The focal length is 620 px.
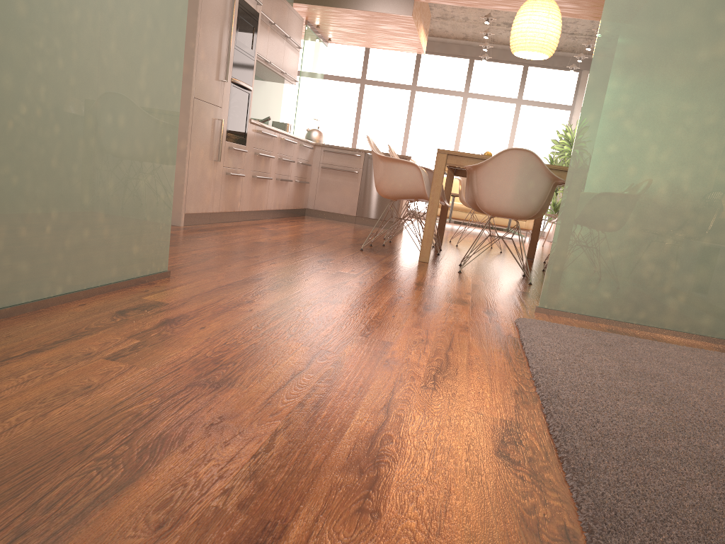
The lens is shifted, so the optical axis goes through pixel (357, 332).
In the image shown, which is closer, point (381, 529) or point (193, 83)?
point (381, 529)

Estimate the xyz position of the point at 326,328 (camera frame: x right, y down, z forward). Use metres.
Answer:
(-0.11, -0.02, 2.13)

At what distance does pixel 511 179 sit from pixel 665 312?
1.49m

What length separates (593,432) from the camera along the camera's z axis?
142cm

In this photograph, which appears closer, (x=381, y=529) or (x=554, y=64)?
(x=381, y=529)

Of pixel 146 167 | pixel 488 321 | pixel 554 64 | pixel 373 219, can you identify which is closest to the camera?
pixel 146 167

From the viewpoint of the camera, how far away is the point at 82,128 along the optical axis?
6.16 ft

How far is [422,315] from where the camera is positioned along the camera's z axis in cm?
260

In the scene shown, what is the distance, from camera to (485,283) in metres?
3.93

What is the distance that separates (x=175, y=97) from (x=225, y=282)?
751mm

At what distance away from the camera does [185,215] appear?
4.61 metres

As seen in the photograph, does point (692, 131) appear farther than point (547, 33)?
No

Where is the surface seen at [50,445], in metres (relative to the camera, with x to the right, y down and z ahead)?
(-0.51, 0.19, 1.03)

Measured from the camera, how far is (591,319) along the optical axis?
10.1 ft

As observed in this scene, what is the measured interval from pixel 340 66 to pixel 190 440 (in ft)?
41.0

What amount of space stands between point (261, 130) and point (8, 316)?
4367 millimetres

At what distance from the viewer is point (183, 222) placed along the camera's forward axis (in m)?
4.57

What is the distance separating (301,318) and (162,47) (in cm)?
109

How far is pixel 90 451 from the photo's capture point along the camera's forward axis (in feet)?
3.38

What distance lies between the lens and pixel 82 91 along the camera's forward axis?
6.06ft

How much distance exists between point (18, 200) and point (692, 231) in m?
2.78

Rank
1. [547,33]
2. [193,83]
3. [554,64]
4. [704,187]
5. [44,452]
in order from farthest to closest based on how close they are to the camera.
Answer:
[554,64], [547,33], [193,83], [704,187], [44,452]

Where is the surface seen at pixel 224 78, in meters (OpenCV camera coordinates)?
(-1.02, -1.95, 4.81)
